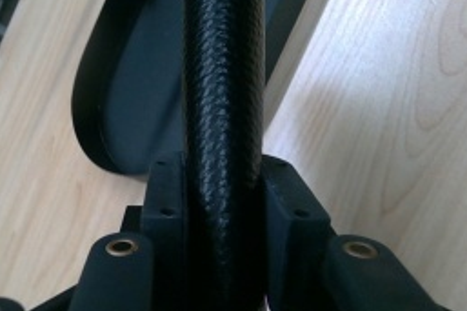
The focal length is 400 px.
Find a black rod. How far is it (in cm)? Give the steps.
Location: (224, 73)
Edges: (186, 163), (258, 163)
Size in the image = 258 − 186 = 72 px
True size ≈ 1.7 cm
Distance from the camera = focal length × true size / size in the image = 400 × 1.7 / 72 = 9.4 cm
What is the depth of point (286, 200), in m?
0.083
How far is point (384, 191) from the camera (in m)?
0.200
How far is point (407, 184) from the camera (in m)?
0.195
